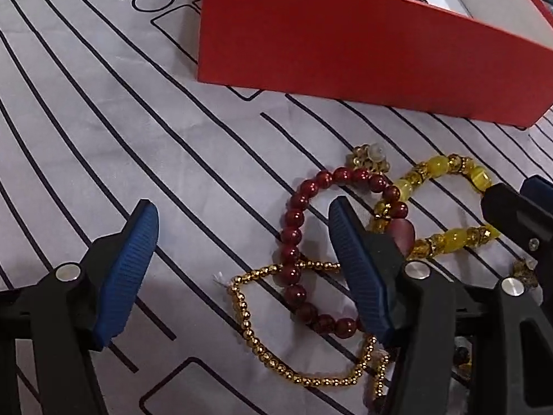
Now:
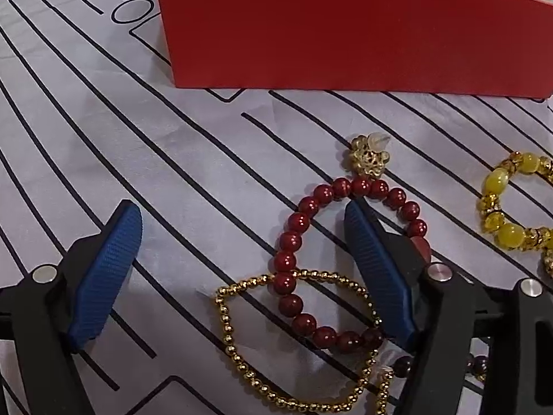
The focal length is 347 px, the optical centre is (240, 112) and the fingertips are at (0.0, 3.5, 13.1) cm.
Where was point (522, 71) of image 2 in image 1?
[509, 100]
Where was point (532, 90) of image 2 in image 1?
[516, 119]
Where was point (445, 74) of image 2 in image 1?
[441, 96]
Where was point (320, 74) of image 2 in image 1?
[332, 84]
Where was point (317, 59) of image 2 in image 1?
[334, 71]
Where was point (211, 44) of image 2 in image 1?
[242, 46]
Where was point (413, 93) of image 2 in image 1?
[412, 110]
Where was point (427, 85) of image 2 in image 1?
[424, 104]
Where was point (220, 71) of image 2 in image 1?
[242, 71]
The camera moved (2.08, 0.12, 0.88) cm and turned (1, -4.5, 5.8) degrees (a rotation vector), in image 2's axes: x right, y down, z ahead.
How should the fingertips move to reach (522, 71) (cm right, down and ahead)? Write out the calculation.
In image 1: (509, 100)
Lens distortion: noticeable, but triangulation still works here
Without the rotation = (509, 100) rotated by (-1, 4.5, -5.8) degrees = (553, 75)
Parallax in x = 553 - 522 = 31 px
Pixels from centre = 553 - 240 = 313 px
Depth = (focal length * move right - pixels from centre * move ahead) / parallax = (347 * 2.08 - 313 * 0.88) / 31 = (721.76 - 275.44) / 31 = 446.32 / 31 = 14.4 cm
Right of the camera: about 15.6 cm
Down from the camera: about -2.3 cm
Offset = (right, down, depth) - fingertips = (15.6, -2.3, 14.4) - (0.0, 3.5, 13.1) = (15.6, -5.8, 1.3) cm
Would the fingertips close on that exact spot? no
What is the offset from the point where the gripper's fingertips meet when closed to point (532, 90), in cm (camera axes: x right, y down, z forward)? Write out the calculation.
In image 1: (516, 119)
Lens distortion: noticeable, but triangulation still works here
Without the rotation = (516, 119) rotated by (-1, 4.5, -5.8) degrees = (563, 94)
Parallax in x = 563 - 532 = 31 px
Pixels from centre = 563 - 240 = 323 px
Depth = (focal length * move right - pixels from centre * move ahead) / parallax = (347 * 2.08 - 323 * 0.88) / 31 = (721.76 - 284.24) / 31 = 437.52 / 31 = 14.1 cm
Right of the camera: about 16.1 cm
Down from the camera: about -1.2 cm
Offset = (right, down, depth) - fingertips = (16.1, -1.2, 14.1) - (0.0, 3.5, 13.1) = (16.1, -4.7, 1.0) cm
Would the fingertips close on that exact spot? no
